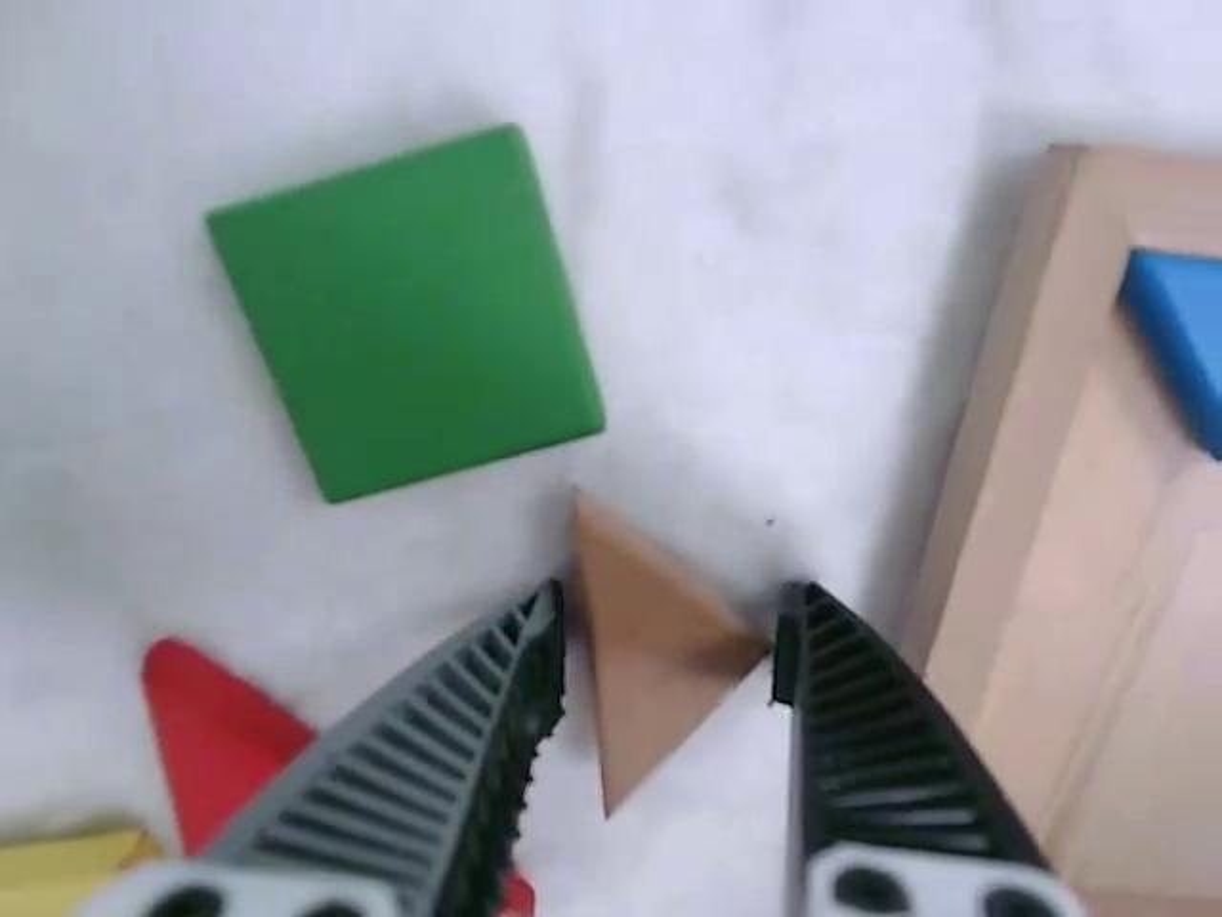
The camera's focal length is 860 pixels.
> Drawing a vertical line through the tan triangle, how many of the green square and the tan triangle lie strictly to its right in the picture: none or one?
None
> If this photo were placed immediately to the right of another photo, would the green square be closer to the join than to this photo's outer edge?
Yes
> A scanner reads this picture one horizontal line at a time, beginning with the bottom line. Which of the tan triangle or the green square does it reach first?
The tan triangle
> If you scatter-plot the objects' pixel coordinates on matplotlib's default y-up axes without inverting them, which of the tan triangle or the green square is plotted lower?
The green square
